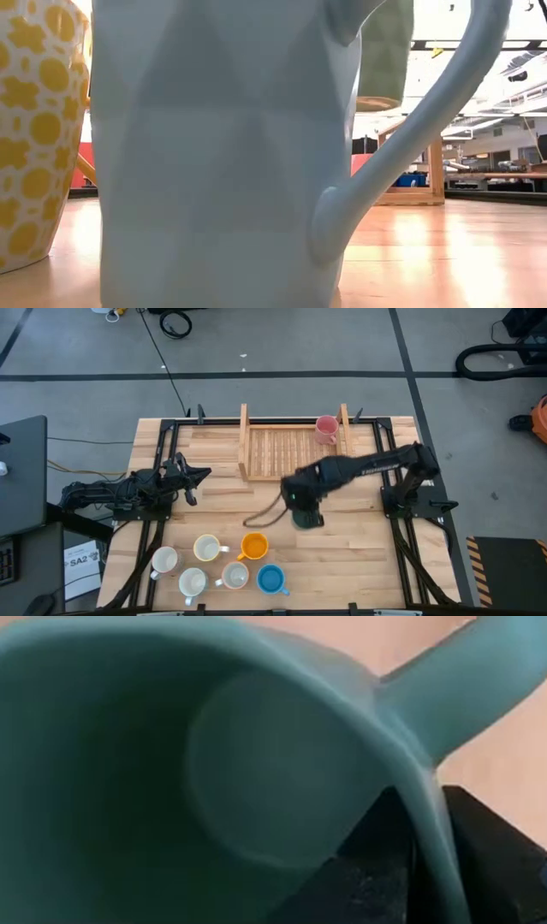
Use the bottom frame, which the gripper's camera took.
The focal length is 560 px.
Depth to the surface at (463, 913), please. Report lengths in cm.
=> 7.4 cm
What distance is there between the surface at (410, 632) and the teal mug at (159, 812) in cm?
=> 15.3 cm
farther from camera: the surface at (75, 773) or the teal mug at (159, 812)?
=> The teal mug at (159, 812)
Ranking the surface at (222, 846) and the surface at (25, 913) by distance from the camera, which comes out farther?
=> The surface at (222, 846)
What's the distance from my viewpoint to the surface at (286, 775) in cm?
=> 15.0 cm
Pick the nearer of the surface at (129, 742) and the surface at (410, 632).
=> The surface at (129, 742)
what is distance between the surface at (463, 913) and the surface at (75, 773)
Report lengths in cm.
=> 8.7 cm
